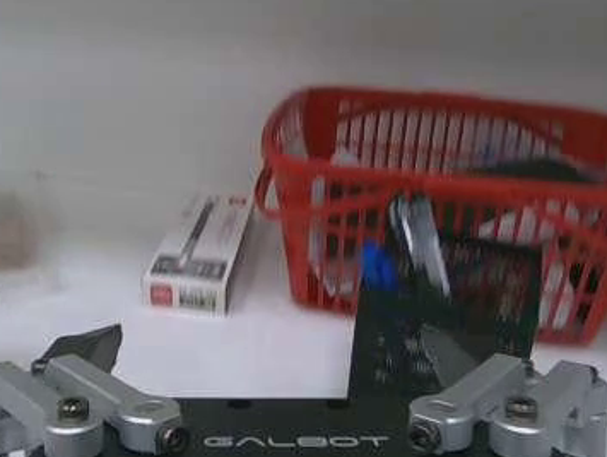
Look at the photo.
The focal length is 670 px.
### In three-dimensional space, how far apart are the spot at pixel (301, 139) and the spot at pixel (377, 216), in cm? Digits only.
14.4

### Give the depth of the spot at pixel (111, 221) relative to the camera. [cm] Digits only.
55.1

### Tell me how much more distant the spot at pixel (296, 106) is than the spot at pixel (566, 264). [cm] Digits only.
10.1

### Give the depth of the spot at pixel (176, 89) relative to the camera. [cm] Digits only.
56.7

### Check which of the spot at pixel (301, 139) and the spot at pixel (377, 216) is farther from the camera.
spot at pixel (301, 139)

